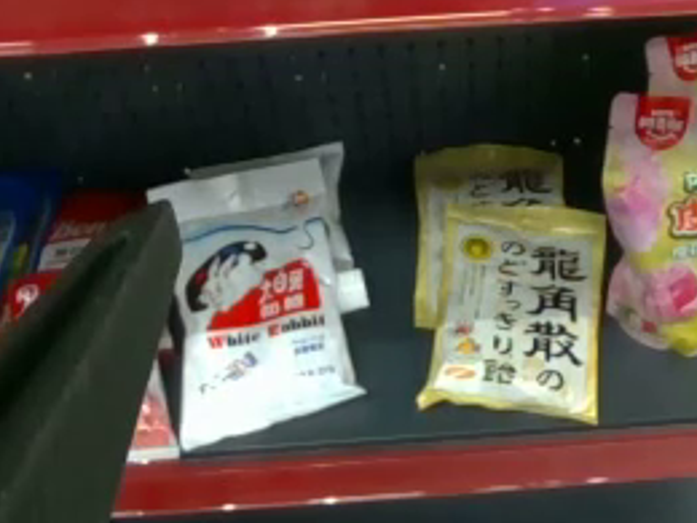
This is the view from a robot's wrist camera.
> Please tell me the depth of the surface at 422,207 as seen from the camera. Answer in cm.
76.8 cm
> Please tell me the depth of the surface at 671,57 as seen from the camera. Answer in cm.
59.5 cm
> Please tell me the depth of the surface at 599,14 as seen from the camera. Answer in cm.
32.2 cm
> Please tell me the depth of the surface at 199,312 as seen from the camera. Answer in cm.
69.1 cm
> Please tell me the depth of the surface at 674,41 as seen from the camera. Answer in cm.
60.1 cm
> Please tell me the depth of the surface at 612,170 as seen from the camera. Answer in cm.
59.1 cm
